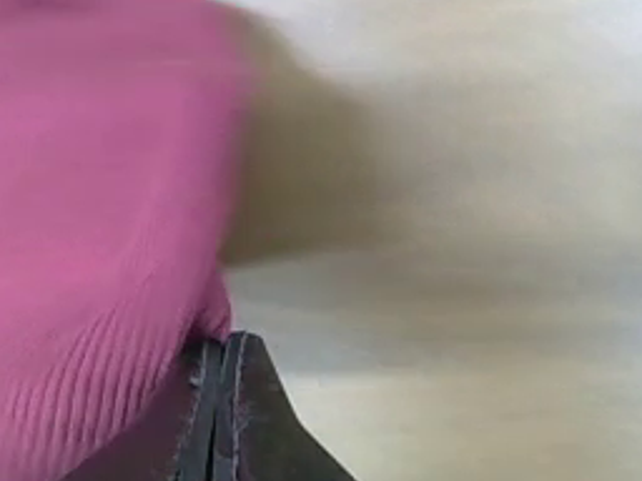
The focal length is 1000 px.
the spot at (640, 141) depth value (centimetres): 20.6
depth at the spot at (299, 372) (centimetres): 22.4
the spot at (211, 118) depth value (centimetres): 19.6
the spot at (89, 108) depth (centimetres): 20.0
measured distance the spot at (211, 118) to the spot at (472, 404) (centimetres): 8.5
